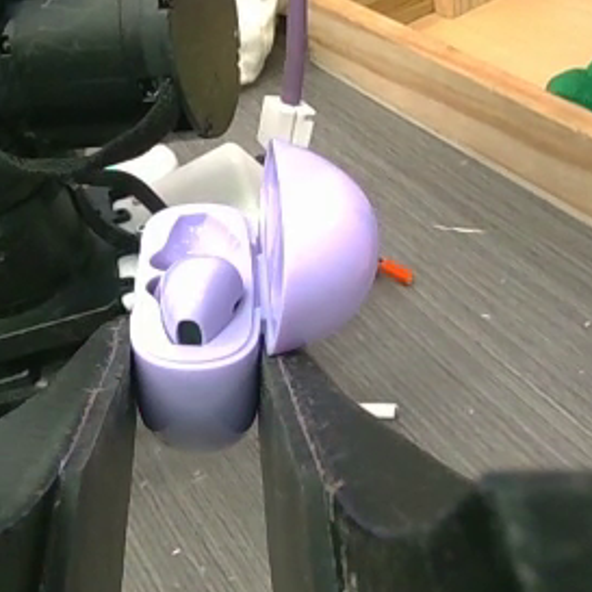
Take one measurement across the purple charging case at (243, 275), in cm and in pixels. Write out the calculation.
True size ~ 4.6 cm
Endpoints: (136, 391), (340, 172)
Apparent size = sqrt((340 - 136)**2 + (391 - 172)**2) = 299 px
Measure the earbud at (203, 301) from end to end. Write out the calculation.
True size ~ 1.3 cm
Endpoints: (159, 301), (241, 301)
Apparent size = 241 - 159 = 82 px
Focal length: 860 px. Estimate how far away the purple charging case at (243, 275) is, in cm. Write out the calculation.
Distance = focal length * true size / apparent size = 860 * 4.6 / 299 = 13.2 cm
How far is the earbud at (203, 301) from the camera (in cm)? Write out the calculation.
Distance = focal length * true size / apparent size = 860 * 1.3 / 82 = 13.6 cm
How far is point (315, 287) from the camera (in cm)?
12.1
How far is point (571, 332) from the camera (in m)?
0.367
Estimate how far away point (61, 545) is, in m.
0.076
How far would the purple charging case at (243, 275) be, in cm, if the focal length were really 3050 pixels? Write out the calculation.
Distance = focal length * true size / apparent size = 3050 * 4.6 / 299 = 46.9 cm
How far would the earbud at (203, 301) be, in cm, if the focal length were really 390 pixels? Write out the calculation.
Distance = focal length * true size / apparent size = 390 * 1.3 / 82 = 6.2 cm
